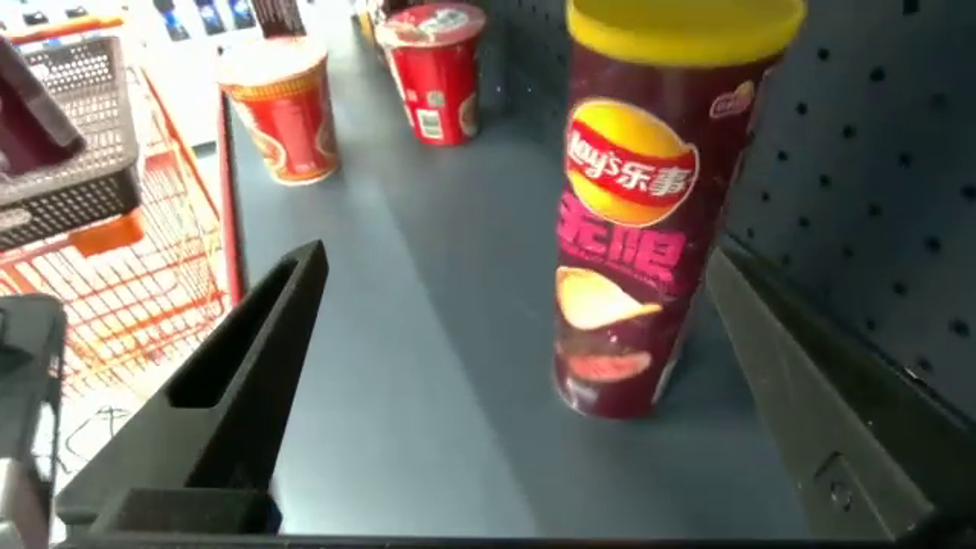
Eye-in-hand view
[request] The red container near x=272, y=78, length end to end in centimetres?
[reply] 12.6 centimetres
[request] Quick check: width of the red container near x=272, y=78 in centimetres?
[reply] 7.4 centimetres
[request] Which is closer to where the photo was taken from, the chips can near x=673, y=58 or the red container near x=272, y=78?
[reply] the chips can
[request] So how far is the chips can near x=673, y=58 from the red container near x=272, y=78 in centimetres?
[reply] 35.2 centimetres
